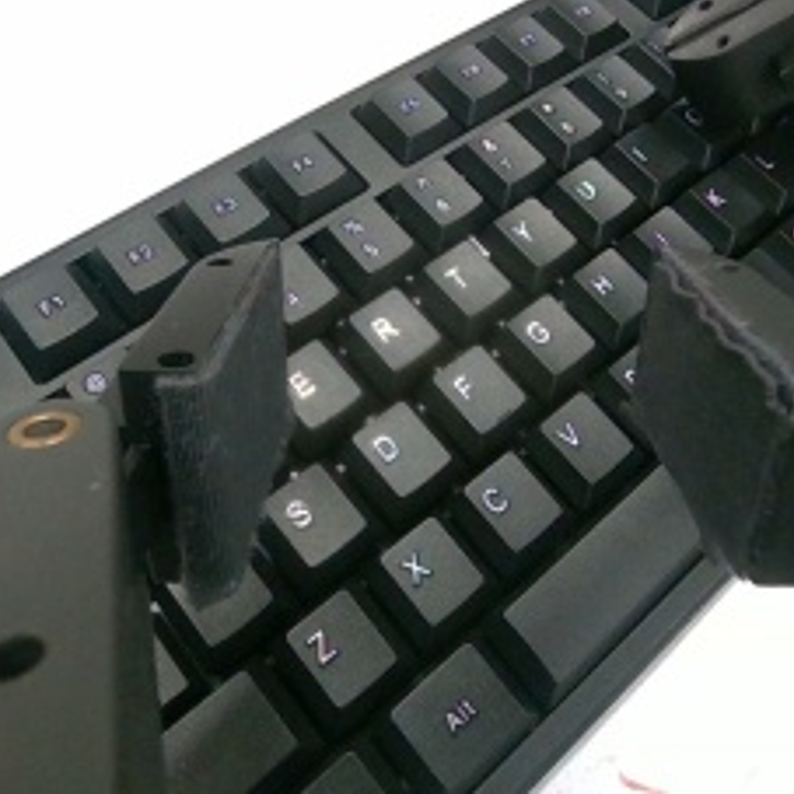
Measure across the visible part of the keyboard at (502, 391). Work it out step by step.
True size ≈ 13.0 cm
Endpoints: (346, 97), (646, 662)
Size in the image = sqrt((646 - 346)^2 + (662 - 97)^2) = 640 px
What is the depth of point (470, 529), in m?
0.13
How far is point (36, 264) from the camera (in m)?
0.14
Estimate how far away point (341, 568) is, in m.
0.13
